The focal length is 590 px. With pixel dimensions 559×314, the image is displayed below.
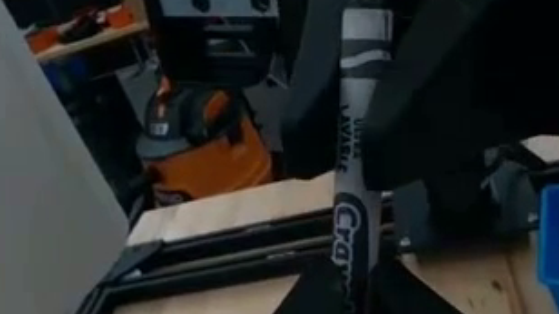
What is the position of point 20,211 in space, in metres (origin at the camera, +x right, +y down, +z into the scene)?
(-0.130, 0.028, 0.298)

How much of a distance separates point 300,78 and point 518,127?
0.186ft

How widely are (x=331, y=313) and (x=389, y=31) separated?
47mm

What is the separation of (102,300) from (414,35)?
561mm

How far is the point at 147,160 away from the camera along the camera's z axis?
7.172 feet

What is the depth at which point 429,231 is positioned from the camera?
19.82 inches

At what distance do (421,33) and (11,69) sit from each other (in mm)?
253

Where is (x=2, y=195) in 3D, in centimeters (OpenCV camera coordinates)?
(-13.6, 1.9, 29.2)

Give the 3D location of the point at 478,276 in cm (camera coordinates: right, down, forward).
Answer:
(16.3, 9.8, 47.0)

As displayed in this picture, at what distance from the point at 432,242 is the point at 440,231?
0.043 feet

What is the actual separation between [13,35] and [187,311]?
33.4 centimetres

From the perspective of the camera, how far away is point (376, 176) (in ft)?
0.30

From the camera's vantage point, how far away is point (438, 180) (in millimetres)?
493

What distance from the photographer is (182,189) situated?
7.130 ft

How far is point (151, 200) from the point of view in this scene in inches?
89.29

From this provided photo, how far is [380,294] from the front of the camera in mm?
87

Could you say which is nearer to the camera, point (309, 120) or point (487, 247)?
point (309, 120)

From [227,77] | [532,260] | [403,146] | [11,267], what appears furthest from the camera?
[532,260]

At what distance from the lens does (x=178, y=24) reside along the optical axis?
193mm

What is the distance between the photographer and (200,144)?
210.1 centimetres

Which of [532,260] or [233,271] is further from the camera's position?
[233,271]

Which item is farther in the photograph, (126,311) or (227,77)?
(126,311)

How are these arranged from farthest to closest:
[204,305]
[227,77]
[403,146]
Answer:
[204,305], [227,77], [403,146]
